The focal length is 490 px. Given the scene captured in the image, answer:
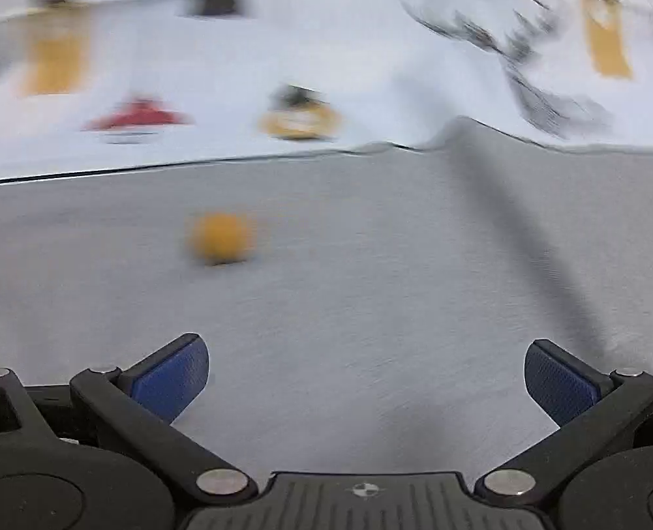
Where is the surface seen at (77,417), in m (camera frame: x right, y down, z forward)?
(-0.049, 0.030, 0.083)

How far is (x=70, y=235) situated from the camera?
0.893 feet

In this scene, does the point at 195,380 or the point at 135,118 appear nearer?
the point at 195,380

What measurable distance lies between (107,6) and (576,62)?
495 mm

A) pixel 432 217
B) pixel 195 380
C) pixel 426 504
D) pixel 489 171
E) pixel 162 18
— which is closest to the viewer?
pixel 426 504

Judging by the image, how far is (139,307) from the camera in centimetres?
23.6

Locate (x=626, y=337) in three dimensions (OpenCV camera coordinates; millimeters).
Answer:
(154, 41, 218)

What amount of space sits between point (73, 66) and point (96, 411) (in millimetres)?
435

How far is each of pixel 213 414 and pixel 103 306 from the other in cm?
8.8

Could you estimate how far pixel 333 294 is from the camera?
0.25m

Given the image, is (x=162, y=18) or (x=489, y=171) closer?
(x=489, y=171)

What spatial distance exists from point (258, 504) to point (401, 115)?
357 millimetres

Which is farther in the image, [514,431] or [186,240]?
[186,240]

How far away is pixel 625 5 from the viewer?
465 mm

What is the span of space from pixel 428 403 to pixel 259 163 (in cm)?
20.1

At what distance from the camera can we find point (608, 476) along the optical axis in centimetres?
5.4

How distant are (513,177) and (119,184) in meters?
0.27

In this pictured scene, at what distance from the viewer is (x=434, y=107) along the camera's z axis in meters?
0.38

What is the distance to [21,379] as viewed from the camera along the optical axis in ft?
0.65

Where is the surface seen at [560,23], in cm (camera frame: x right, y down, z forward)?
(26.2, -27.1, 45.8)

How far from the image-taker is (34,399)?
8.2cm

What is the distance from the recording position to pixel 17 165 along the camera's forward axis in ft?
1.05

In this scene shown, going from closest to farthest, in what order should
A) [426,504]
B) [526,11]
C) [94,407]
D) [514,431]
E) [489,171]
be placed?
1. [426,504]
2. [94,407]
3. [514,431]
4. [489,171]
5. [526,11]
